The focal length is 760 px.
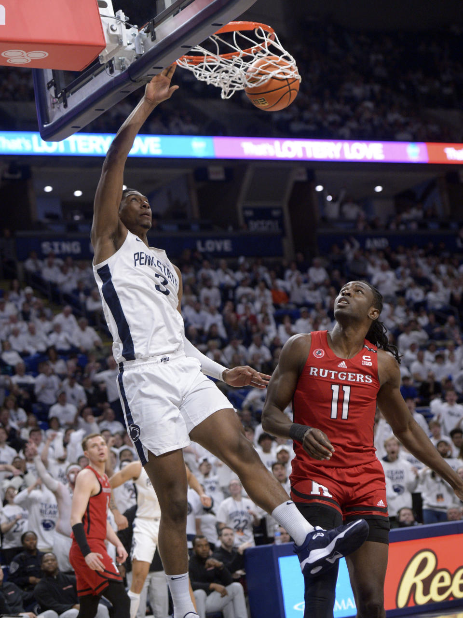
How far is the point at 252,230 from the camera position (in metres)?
21.1

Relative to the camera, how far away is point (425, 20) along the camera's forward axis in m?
24.4

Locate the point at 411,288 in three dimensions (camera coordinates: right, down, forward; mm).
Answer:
(4359, -497, 18500)

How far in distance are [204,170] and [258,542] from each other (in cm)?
1382

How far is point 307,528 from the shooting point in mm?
3373

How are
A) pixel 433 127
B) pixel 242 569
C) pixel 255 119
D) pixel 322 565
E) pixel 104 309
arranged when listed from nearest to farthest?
pixel 322 565 < pixel 104 309 < pixel 242 569 < pixel 255 119 < pixel 433 127

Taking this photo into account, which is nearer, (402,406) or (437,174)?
(402,406)

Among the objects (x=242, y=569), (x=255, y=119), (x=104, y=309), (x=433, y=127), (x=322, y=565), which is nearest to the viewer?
(x=322, y=565)

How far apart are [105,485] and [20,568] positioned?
2.27 m

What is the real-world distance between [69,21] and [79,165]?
1435 centimetres

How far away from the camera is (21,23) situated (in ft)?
11.1

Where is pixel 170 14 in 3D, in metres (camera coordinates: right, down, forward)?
(-0.29, -1.40, 3.63)

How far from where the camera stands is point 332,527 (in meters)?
3.63

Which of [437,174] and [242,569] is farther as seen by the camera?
[437,174]

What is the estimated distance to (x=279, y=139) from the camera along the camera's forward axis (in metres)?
16.5

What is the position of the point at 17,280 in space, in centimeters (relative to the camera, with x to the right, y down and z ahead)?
(-426, -56, 1518)

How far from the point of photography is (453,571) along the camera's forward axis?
7.44 metres

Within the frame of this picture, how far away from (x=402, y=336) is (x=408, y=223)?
6.54 m

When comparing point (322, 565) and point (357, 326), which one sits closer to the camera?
point (322, 565)

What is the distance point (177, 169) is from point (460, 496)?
17594 millimetres

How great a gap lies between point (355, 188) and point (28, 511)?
55.6ft

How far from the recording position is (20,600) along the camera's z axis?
24.6ft

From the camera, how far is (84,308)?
1597 centimetres
